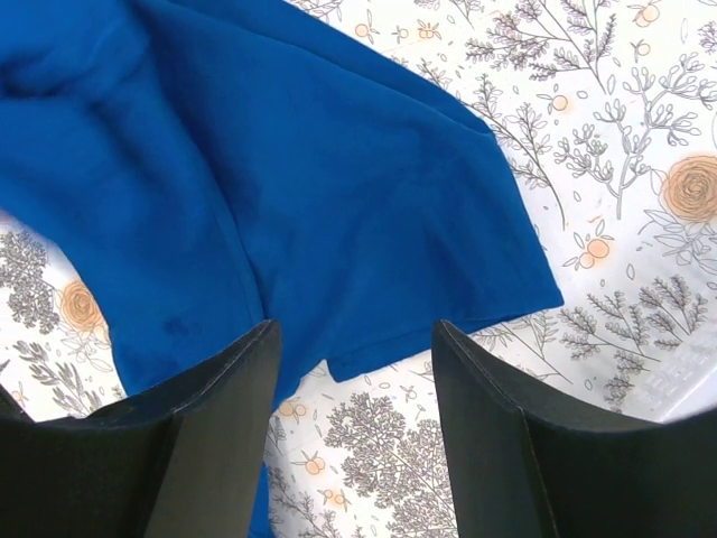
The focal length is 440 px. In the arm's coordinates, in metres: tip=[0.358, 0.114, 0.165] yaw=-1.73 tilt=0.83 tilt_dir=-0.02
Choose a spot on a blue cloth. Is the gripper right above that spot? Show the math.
Blue cloth: pixel (232, 168)
Where the gripper would land: (391, 291)
Gap right in the picture ≈ -0.103 m
Gap up in the picture ≈ 0.080 m
Picture right, in the arm's axes = (cos(yaw), sin(yaw)) = (cos(-1.73), sin(-1.73)) = (-0.159, -0.987)
Picture up, in the arm's axes = (-sin(yaw), cos(yaw)) = (0.987, -0.159)
Move = gap right × picture right + gap up × picture up = -0.103 × (-0.159, -0.987) + 0.080 × (0.987, -0.159) = (0.095, 0.089) m
Goal = tip + move = (0.358, 0.114) + (0.095, 0.089) = (0.453, 0.203) m
Distance to move = √(0.095² + 0.089²) = 0.130 m
Lined up (within 0.02 m)? 0.130 ≥ 0.02, so no
